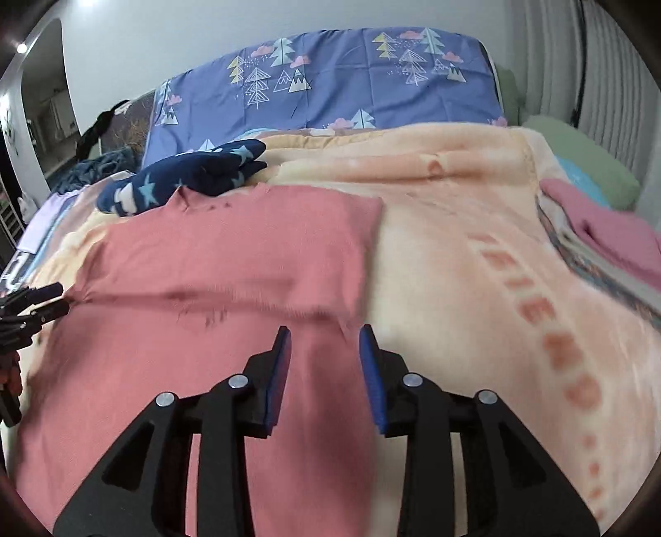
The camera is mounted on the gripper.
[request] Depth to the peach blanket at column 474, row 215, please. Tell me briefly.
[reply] Along the camera's viewing axis, the peach blanket at column 474, row 215 is 236 millimetres out.
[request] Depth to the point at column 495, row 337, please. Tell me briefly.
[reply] Along the camera's viewing axis, the point at column 495, row 337 is 119 millimetres out.
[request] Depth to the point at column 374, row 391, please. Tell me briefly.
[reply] Along the camera's viewing axis, the point at column 374, row 391 is 75 millimetres out.
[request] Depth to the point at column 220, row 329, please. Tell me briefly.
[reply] Along the camera's viewing axis, the point at column 220, row 329 is 154 millimetres out.
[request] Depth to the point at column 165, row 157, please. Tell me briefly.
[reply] Along the camera's viewing axis, the point at column 165, row 157 is 819 millimetres out.
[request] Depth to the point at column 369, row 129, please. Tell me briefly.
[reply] Along the camera's viewing axis, the point at column 369, row 129 is 574 millimetres out.
